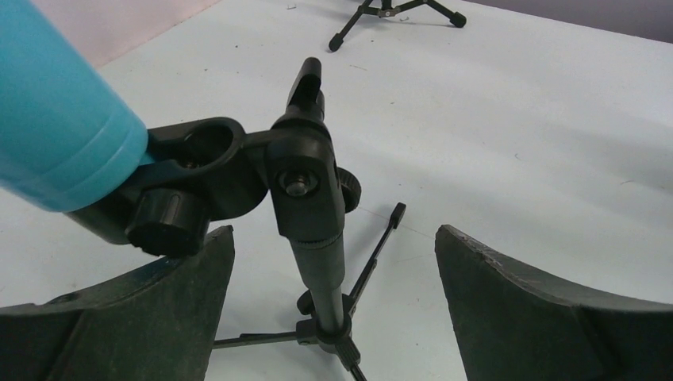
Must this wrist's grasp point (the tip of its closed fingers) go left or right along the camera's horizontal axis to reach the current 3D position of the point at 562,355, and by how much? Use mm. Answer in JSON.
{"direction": "right", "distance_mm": 45}

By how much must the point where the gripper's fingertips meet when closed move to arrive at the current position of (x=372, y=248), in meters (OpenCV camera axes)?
(0.029, 0.028, 0.129)

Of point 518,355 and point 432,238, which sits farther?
point 432,238

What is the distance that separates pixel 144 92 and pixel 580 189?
0.49 meters

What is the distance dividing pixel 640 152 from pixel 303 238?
0.38 m

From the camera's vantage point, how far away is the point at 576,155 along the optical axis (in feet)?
1.09

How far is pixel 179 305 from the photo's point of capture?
0.10m

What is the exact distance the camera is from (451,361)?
0.733ft

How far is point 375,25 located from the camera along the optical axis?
504 millimetres

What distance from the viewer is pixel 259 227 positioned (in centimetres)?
29.5

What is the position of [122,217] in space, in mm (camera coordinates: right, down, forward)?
(-55, 7, 87)

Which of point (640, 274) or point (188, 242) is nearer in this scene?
point (188, 242)

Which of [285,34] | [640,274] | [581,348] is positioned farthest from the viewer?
[285,34]

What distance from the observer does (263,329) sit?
0.793 ft

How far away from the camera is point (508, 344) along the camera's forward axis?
87mm

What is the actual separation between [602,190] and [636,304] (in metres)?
0.30

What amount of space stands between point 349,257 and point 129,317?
0.21 metres

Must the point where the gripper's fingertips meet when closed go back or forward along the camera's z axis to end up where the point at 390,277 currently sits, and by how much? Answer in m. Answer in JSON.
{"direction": "forward", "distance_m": 0.112}

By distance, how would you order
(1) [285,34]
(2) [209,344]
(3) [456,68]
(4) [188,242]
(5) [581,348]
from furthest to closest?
(1) [285,34]
(3) [456,68]
(2) [209,344]
(4) [188,242]
(5) [581,348]

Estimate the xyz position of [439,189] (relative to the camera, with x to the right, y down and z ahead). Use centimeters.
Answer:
(9.2, -0.1, 31.3)

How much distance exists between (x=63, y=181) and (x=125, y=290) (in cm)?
2.8

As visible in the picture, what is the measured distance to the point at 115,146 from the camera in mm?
78

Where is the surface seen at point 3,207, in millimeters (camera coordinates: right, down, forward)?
(-319, 16, 322)

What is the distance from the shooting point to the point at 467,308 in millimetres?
113

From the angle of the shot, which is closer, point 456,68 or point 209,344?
point 209,344

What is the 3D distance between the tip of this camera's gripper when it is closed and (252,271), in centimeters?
14.5

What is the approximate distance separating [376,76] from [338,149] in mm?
134
